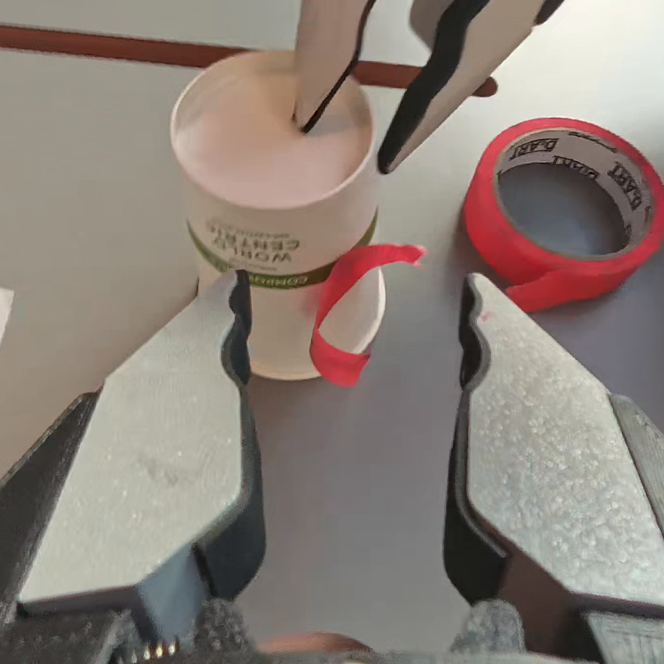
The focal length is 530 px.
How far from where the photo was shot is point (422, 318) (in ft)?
0.846

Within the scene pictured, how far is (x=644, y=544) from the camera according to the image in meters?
0.066

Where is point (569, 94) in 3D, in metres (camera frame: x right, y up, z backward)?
(0.146, 0.145, -0.317)

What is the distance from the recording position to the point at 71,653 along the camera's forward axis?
0.059m

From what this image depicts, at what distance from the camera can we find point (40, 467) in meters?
0.080

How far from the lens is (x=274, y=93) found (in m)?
0.170

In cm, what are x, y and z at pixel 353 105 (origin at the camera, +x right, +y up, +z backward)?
(0.8, 7.2, -16.8)

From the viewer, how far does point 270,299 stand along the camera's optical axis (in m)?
0.190

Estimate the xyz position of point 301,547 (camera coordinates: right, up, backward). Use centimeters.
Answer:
(-1.1, -8.7, -21.7)

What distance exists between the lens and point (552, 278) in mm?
239

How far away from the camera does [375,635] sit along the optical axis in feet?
0.674

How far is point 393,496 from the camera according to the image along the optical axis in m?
0.225
